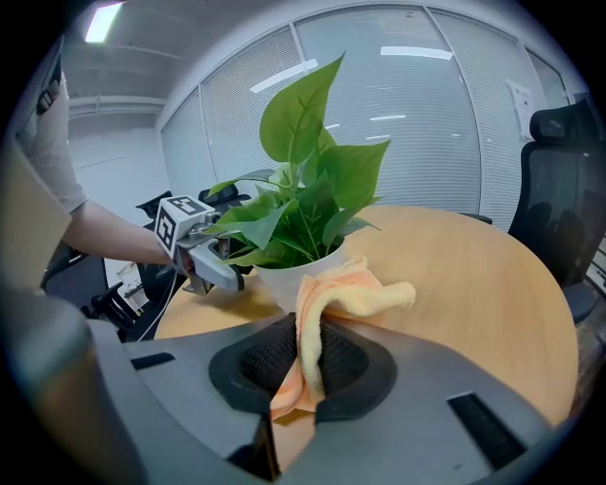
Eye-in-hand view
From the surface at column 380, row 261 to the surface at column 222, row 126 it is 155 centimetres.
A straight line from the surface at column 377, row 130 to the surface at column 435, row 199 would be 57 centimetres long.
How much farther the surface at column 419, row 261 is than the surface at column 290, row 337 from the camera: 15 centimetres.
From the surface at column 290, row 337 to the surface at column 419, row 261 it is 28 centimetres.
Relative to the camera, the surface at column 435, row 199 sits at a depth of 72 centimetres.
